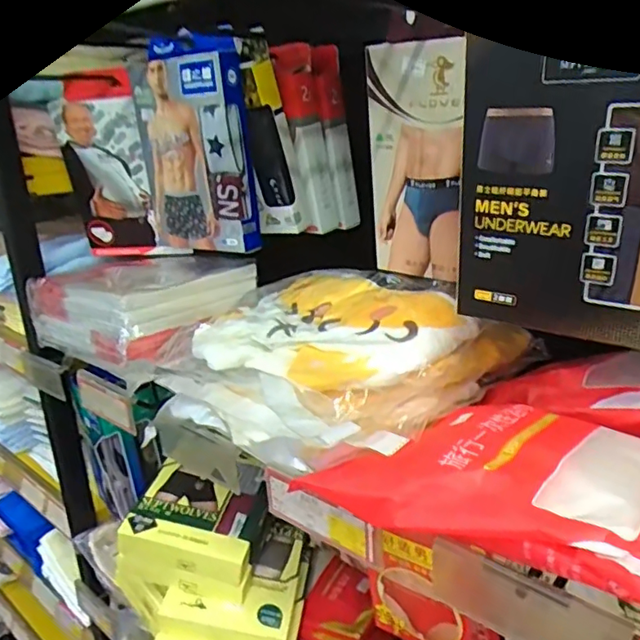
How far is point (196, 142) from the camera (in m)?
0.59
